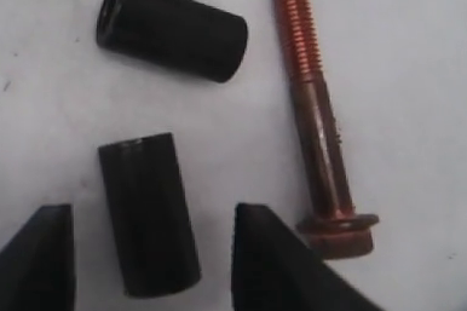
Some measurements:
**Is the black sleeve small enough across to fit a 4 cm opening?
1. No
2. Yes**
2.

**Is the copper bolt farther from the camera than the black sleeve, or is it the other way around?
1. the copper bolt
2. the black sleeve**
1.

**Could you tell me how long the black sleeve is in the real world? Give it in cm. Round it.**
3 cm

